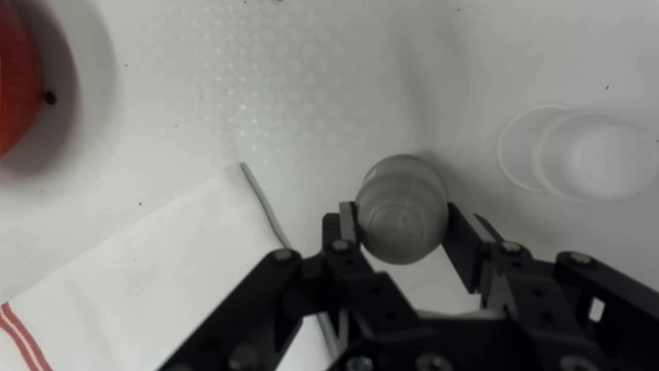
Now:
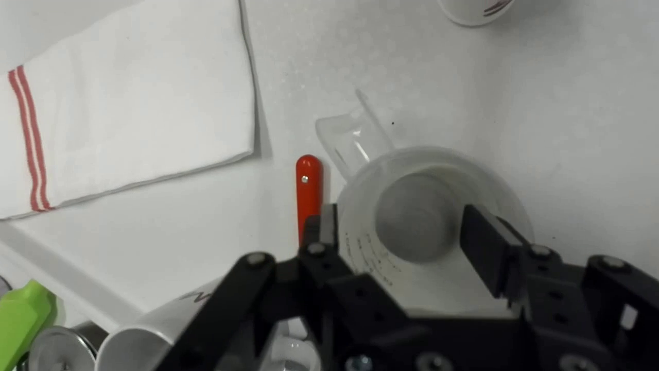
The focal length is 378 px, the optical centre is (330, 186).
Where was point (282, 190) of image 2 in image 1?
out of view
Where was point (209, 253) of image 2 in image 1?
out of view
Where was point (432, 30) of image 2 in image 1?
[494, 196]
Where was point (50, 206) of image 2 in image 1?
out of view
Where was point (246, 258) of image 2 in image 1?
on the gripper
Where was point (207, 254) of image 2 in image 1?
out of view
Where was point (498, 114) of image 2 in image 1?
hidden
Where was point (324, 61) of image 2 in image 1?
hidden
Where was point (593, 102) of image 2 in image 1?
out of view
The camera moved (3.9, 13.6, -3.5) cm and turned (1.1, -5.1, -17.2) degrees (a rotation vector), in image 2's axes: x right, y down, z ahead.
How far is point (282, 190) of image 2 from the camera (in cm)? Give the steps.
In image 1: out of view, so can't triangulate
Depth by eye ≈ 28.1 cm
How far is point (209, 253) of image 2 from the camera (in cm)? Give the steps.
In image 1: out of view, so can't triangulate
Depth by eye ≈ 31.1 cm
